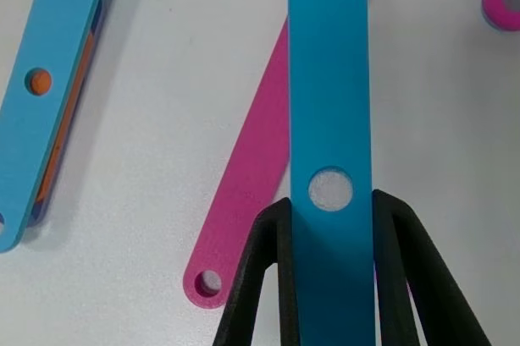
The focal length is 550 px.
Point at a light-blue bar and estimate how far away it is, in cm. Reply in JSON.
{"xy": [332, 97], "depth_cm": 12.6}
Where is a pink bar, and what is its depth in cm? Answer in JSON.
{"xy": [251, 172], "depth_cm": 18.2}
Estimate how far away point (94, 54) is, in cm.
19.2
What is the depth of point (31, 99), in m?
0.182
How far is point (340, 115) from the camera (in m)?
0.125
